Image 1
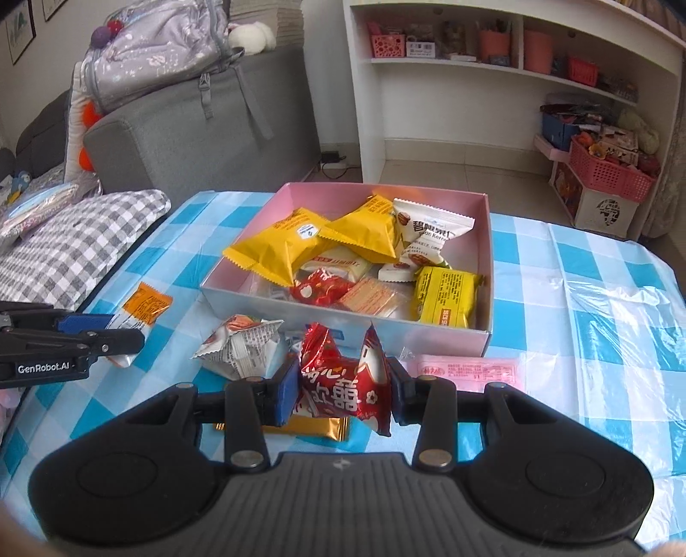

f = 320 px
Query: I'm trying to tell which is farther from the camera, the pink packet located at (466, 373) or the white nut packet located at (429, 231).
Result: the white nut packet
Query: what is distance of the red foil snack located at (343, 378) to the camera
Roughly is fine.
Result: 5 inches
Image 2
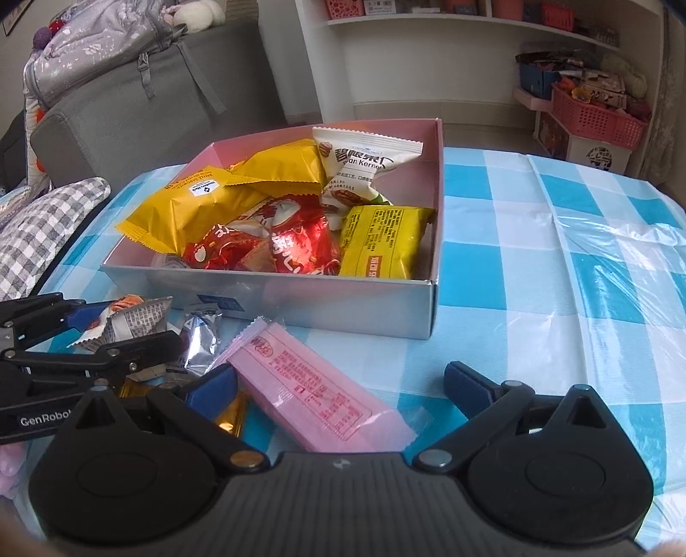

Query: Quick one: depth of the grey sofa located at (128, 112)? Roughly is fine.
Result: 17 inches
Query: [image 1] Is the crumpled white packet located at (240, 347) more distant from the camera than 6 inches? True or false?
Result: true
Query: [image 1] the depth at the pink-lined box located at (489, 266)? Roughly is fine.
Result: 10 inches
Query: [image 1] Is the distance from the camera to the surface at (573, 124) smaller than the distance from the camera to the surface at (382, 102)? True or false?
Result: true
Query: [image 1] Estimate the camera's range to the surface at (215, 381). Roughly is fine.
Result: 10 inches
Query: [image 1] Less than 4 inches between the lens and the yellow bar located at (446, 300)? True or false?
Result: false
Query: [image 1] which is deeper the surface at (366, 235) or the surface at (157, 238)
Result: the surface at (157, 238)
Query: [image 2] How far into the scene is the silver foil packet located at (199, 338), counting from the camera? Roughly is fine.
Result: 7 inches
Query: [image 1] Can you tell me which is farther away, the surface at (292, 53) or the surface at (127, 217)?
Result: the surface at (292, 53)
